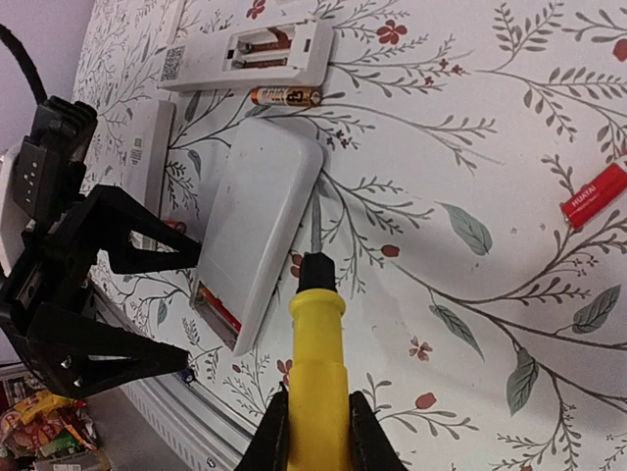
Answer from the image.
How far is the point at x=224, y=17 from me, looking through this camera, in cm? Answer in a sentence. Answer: In this image, the depth of the point at x=224, y=17 is roughly 20.2 cm.
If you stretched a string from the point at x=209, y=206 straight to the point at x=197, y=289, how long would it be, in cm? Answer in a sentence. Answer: As the crow flies, the point at x=209, y=206 to the point at x=197, y=289 is 5.5 cm.
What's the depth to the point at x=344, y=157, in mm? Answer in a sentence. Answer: Seen from the camera, the point at x=344, y=157 lies at a depth of 151 mm.
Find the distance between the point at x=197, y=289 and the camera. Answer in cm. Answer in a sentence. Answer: In camera coordinates, the point at x=197, y=289 has a depth of 20.6 cm.
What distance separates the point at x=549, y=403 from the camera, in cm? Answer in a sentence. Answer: From where the picture was taken, the point at x=549, y=403 is about 9.9 cm away.
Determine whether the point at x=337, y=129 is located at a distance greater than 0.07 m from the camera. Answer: Yep.
